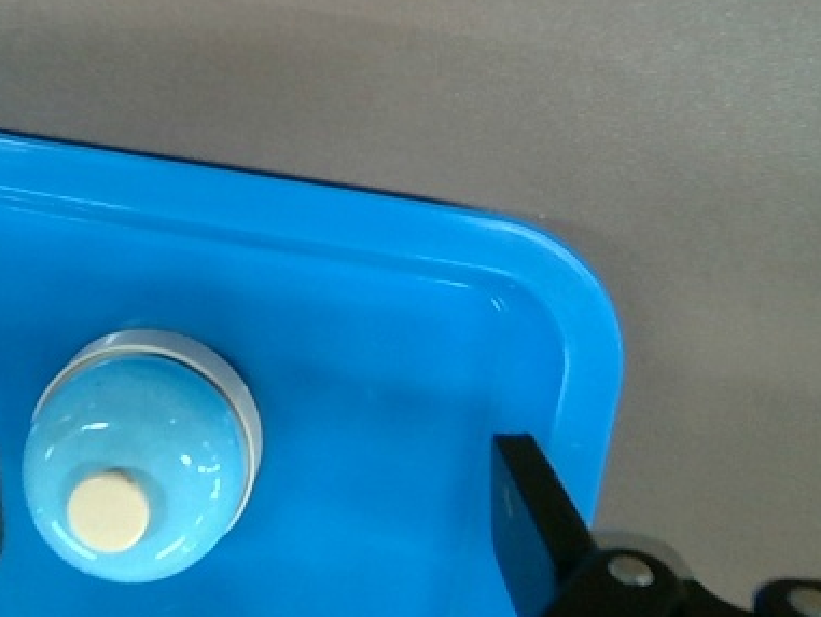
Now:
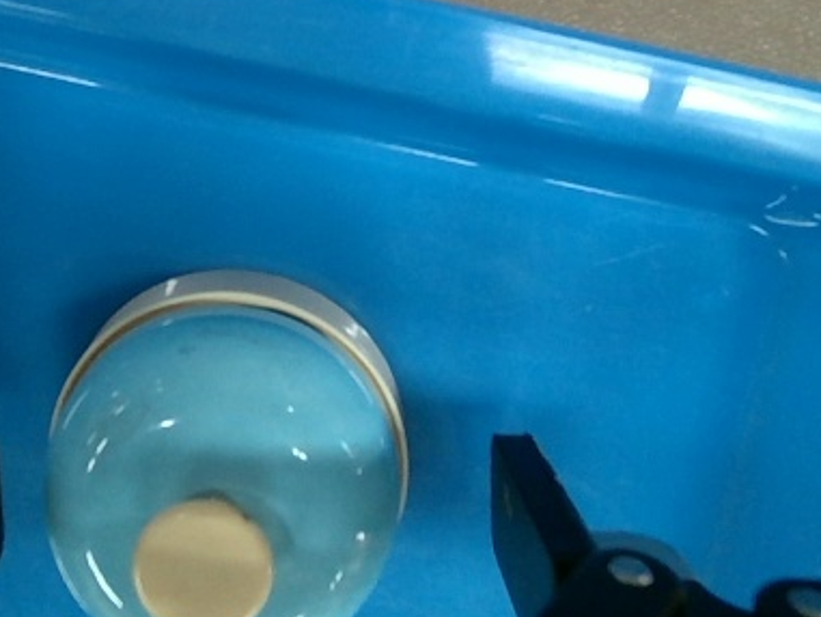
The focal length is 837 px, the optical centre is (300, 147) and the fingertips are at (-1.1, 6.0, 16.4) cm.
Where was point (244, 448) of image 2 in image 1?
[136, 441]
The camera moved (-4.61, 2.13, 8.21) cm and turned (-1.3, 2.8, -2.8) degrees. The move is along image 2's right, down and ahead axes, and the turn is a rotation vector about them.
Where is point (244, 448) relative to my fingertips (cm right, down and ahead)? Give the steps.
In image 1: (136, 441)
Lens distortion: small
With the camera's turn undone = (136, 441) rotated by (1.3, -2.8, 2.8) degrees = (81, 414)
Shift in x = 81 - 244 = -163 px
Pixels from centre = 81 - 300 = -219 px
Depth = (focal length * move right - pixels from centre * move ahead) / shift = (837 * (-4.61) - (-219) * 8.21) / (-163) = (-3858.57 - (-1797.99)) / (-163) = -2060.58 / (-163) = 12.6 cm
Right of the camera = (x - centre x) * depth / focal length = (244 - 300) * 12.6 / 837 = -0.8 cm
Down from the camera = (y - centre y) * depth / focal length = (448 - 147) * 12.6 / 837 = 4.5 cm
Offset = (right, down, depth) - fingertips = (-0.8, 4.5, 12.6) - (-1.1, 6.0, 16.4) = (0.3, -1.5, -3.8) cm
Would the fingertips close on that exact spot? no
